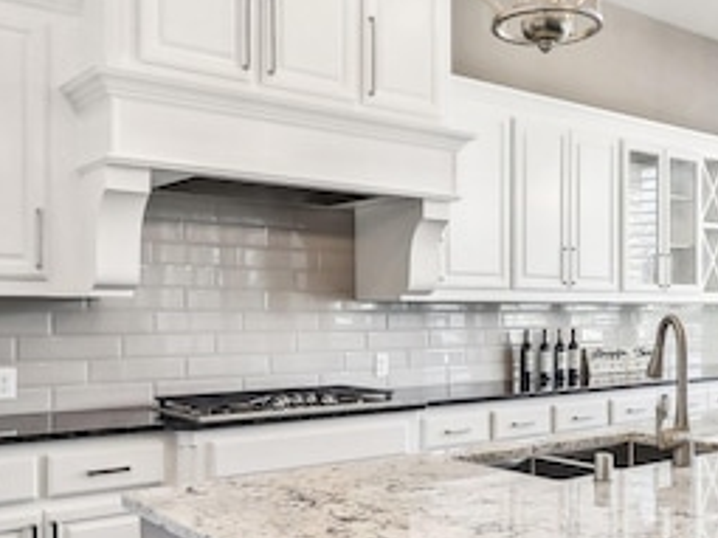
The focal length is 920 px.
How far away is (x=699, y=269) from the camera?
5.30 metres

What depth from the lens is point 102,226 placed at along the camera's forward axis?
3.24 meters

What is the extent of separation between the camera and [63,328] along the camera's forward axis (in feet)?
11.6

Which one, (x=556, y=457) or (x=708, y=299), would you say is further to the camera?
(x=708, y=299)

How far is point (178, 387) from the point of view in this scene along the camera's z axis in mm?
3758

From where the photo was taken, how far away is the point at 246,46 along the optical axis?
3.42m

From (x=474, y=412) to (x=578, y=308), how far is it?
1469 mm

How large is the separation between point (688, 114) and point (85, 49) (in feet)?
13.2

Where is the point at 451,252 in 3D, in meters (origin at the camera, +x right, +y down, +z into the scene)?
(0.44, -0.07, 4.26)

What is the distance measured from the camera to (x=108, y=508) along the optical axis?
3069 millimetres

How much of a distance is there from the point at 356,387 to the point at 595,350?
1.69 meters

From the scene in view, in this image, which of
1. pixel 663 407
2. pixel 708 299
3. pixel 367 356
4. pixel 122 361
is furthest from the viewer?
pixel 708 299

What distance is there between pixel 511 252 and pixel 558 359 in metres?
0.81

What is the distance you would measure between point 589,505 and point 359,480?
559 millimetres

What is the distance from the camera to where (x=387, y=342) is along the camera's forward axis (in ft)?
14.4

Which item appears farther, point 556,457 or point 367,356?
point 367,356

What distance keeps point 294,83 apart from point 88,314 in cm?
113

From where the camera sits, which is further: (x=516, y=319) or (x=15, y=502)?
(x=516, y=319)

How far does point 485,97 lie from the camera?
4423mm

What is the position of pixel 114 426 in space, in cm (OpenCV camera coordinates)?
(-77, 52, 311)

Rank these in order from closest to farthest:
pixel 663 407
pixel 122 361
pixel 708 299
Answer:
pixel 663 407
pixel 122 361
pixel 708 299

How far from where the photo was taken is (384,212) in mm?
4049

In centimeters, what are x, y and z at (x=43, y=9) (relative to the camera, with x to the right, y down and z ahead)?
(-100, -83, 335)
